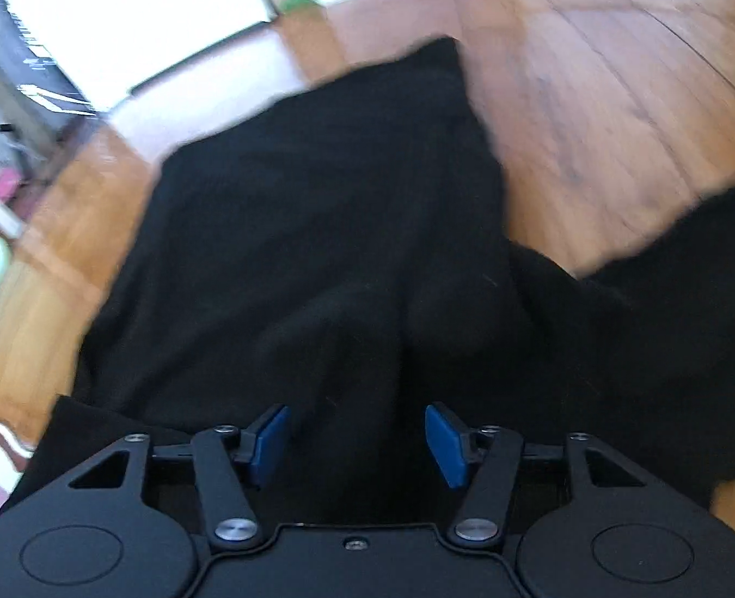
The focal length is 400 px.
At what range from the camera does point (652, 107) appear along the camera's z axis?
0.820ft

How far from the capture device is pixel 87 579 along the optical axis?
36mm

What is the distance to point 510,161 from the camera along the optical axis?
26.9 centimetres

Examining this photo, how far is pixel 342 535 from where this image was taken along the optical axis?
0.182ft

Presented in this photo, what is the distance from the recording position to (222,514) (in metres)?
0.058

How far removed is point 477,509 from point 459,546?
0.39 inches

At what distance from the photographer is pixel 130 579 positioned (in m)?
0.039

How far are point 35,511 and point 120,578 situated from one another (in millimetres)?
25

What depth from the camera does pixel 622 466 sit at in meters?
0.071

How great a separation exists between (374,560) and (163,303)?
29.8 cm

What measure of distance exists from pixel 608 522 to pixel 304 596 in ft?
0.165

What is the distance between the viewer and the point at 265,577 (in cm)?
4.6

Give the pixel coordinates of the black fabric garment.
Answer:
(317, 247)

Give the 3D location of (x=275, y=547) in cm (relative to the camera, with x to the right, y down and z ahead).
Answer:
(-1.4, 3.7, 5.2)

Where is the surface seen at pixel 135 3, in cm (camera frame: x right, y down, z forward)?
(-71.7, -95.3, 88.6)
